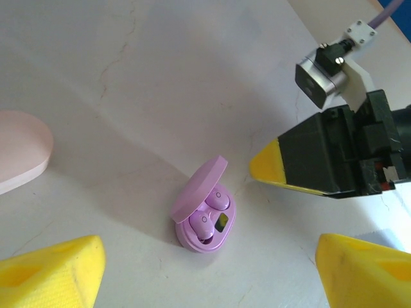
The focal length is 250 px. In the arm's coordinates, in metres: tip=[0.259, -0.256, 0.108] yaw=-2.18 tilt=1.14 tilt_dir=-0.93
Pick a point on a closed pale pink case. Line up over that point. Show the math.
Closed pale pink case: pixel (19, 157)
Where the gripper would land: (128, 278)
Error right in the image: about -0.077 m
Error up in the image: about 0.050 m
Image right, in the arm's axes = (cos(yaw), sin(yaw)) = (cos(-2.18), sin(-2.18)) = (-0.572, -0.820)
Image up, in the arm's axes = (-sin(yaw), cos(yaw)) = (0.820, -0.572)
Move = error right * image right + error up * image up = -0.077 * (-0.572, -0.820) + 0.050 * (0.820, -0.572) = (0.085, 0.035) m
Goal = tip + move = (0.259, -0.256) + (0.085, 0.035) = (0.344, -0.221) m
Length of the move = sqrt(0.085^2 + 0.035^2) = 0.092 m
Lined up to begin with (within 0.02 m)? 0.092 >= 0.02, so no
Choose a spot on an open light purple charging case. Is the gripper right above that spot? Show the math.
Open light purple charging case: pixel (193, 240)
Where the gripper would land: (128, 278)
Error right in the image: about 0.036 m
Error up in the image: about 0.025 m
Image right, in the arm's axes = (cos(yaw), sin(yaw)) = (cos(-2.18), sin(-2.18)) = (-0.572, -0.820)
Image up, in the arm's axes = (-sin(yaw), cos(yaw)) = (0.820, -0.572)
Move = error right * image right + error up * image up = 0.036 * (-0.572, -0.820) + 0.025 * (0.820, -0.572) = (0.000, -0.044) m
Goal = tip + move = (0.259, -0.256) + (0.000, -0.044) = (0.259, -0.300) m
Length of the move = sqrt(0.000^2 + (-0.044)^2) = 0.044 m
Lined up (within 0.02 m)? 0.044 >= 0.02, so no
